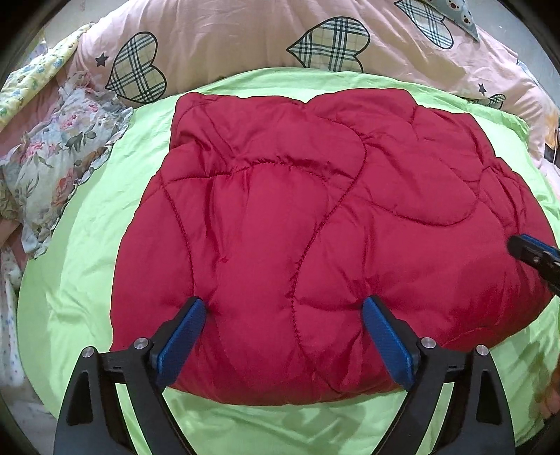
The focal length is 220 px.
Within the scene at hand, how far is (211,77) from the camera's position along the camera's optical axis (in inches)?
17.14

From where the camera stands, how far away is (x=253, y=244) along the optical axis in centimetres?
13.8

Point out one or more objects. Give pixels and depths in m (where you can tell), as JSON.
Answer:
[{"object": "red quilted jacket", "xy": [315, 217], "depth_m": 0.145}, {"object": "floral cloth", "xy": [53, 165]}]

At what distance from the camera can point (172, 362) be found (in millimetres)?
68

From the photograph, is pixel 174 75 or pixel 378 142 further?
pixel 174 75

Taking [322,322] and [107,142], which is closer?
[322,322]

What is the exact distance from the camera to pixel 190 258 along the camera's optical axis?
0.449ft

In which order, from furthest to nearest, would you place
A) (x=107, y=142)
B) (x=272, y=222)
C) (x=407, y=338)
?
(x=107, y=142)
(x=272, y=222)
(x=407, y=338)

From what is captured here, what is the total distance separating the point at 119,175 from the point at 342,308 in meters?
0.478

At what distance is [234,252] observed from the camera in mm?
138

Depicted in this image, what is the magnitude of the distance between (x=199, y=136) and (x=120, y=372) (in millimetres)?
201

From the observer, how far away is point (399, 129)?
7.15 inches

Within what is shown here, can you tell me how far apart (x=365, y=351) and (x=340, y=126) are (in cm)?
19.2

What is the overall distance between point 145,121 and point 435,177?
23.64 inches

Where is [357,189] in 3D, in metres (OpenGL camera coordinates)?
(0.057, 0.034, -0.154)

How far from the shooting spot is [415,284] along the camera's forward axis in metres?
0.114

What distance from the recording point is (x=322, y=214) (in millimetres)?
146

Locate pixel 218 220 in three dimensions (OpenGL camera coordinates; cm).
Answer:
(-4.5, 1.0, -15.1)
